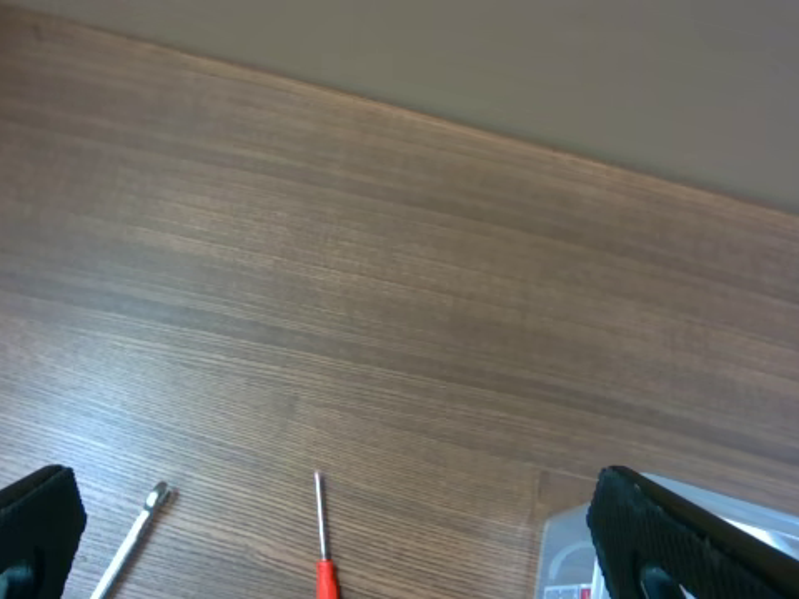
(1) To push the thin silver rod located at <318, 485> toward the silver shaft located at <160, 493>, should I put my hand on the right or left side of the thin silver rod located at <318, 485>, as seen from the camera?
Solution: right
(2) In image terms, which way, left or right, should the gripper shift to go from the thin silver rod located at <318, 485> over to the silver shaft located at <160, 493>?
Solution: left
